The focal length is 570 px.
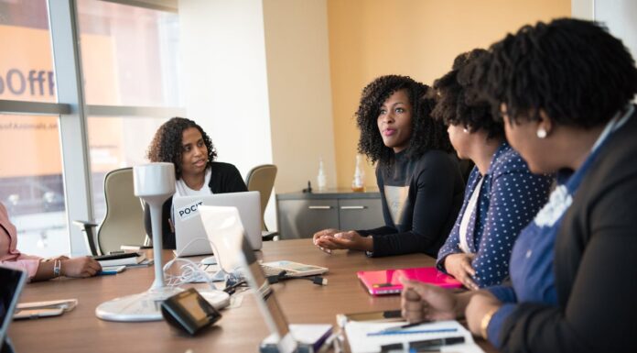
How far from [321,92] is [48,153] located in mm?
2263

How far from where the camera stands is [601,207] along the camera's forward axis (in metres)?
0.88

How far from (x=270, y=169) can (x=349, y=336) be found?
2842 millimetres

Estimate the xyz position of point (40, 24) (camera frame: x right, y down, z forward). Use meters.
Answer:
(-2.11, -1.15, 4.34)

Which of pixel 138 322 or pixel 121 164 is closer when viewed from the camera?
pixel 138 322

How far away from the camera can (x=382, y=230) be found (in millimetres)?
2473

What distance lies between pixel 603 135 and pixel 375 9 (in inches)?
161

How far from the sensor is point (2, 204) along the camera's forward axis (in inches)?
83.9

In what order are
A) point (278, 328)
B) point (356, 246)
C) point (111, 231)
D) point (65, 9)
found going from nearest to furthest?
point (278, 328)
point (356, 246)
point (111, 231)
point (65, 9)

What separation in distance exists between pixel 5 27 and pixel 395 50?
9.73 feet

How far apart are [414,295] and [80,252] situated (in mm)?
3960

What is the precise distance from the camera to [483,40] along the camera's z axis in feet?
14.3

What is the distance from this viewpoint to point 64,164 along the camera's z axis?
452 cm

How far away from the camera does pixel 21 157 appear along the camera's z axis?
166 inches

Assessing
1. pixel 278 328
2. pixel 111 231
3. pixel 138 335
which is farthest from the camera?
pixel 111 231

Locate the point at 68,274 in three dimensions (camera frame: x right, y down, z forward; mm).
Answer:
(-927, 363, 2117)

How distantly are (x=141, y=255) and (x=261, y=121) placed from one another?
232cm

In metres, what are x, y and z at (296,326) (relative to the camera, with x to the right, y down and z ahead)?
(-0.05, 0.34, 1.28)

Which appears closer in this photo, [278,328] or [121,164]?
[278,328]

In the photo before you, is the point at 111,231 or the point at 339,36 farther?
the point at 339,36

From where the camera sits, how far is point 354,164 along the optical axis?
5012mm

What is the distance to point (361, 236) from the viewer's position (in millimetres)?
2285

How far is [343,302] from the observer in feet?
4.95
